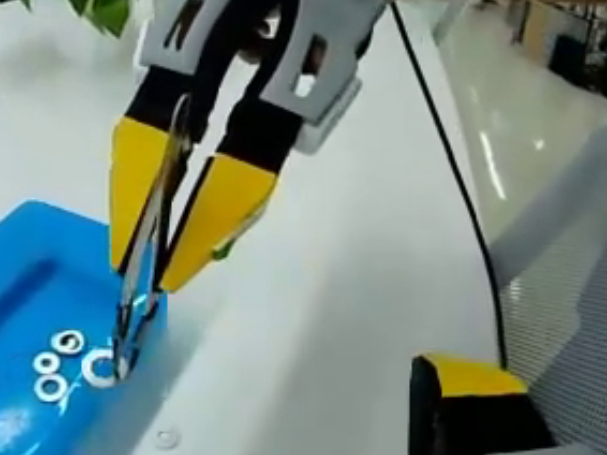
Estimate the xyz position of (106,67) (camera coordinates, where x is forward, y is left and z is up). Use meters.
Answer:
(0.629, 0.303, 0.250)

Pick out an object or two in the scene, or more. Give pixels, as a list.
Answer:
- tweezers (136, 310)

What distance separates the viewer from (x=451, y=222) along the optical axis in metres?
0.446

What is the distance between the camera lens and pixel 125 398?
237 mm

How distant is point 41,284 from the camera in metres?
0.281

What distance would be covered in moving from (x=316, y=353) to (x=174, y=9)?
227 millimetres

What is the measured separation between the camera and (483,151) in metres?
2.646

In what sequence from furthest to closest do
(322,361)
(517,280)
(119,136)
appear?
(517,280) > (322,361) > (119,136)

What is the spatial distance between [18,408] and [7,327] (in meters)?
0.064

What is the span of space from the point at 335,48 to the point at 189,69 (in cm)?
5.2

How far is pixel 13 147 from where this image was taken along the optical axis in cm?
41.0

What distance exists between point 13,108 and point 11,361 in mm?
395

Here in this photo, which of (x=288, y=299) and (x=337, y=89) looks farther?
(x=288, y=299)

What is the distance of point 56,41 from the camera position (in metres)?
0.709

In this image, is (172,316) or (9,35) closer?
(172,316)

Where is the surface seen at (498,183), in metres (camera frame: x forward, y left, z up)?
(2.379, -1.108, 0.201)

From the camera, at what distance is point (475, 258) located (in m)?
0.404

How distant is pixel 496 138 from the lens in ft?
9.292
